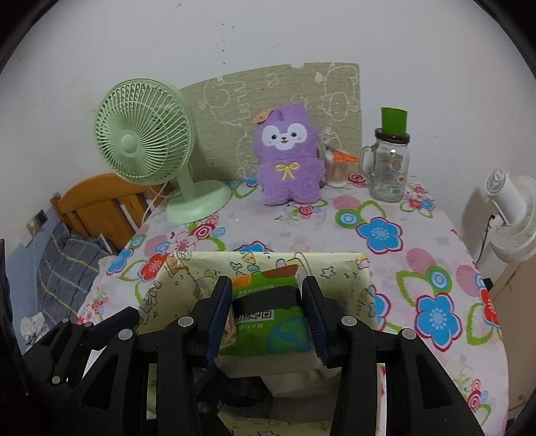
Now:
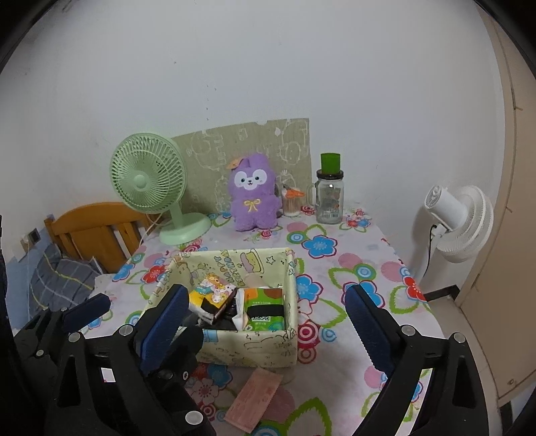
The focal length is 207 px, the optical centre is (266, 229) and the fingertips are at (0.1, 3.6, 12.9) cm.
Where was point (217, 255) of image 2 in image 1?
[235, 261]
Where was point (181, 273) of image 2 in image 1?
[178, 284]
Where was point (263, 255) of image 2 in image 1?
[316, 264]
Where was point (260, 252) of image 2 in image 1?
[311, 259]
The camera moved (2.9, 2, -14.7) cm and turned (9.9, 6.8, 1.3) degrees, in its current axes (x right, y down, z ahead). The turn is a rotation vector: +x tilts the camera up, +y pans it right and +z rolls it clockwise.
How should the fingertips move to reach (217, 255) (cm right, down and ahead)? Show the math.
In image 1: (235, 261)
Lens distortion: small
Without the rotation = (235, 261) rotated by (-9.9, -6.8, -1.3) degrees = (208, 301)
Parallax in y = 301 - 255 = 46 px
Pixels from centre = 301 - 229 = 72 px
Depth = (focal length * move down - pixels from centre * move ahead) / parallax = (207 * 2 - 72 * (-14.7)) / 46 = (414 - (-1058.4)) / 46 = 1472.4 / 46 = 32.0 cm
Right of the camera: about -7.8 cm
Down from the camera: about 4.1 cm
Offset = (right, down, depth) - fingertips = (-7.8, 4.1, 32.0) - (0.1, 3.6, 12.9) = (-7.9, 0.5, 19.1) cm
Between the fingers? no
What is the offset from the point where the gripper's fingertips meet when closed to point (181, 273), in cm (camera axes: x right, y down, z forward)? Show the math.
In image 1: (178, 284)
Lens distortion: small
Without the rotation = (178, 284) rotated by (-9.9, -6.8, -1.3) degrees = (142, 332)
Parallax in y = 332 - 273 = 59 px
Pixels from centre = 332 - 229 = 103 px
Depth = (focal length * move down - pixels from centre * move ahead) / parallax = (207 * 2 - 103 * (-14.7)) / 59 = (414 - (-1514.1)) / 59 = 1928.1 / 59 = 32.7 cm
Right of the camera: about -14.5 cm
Down from the camera: about 7.5 cm
Offset = (right, down, depth) - fingertips = (-14.5, 7.5, 32.7) - (0.1, 3.6, 12.9) = (-14.6, 3.9, 19.8) cm
Between the fingers? no
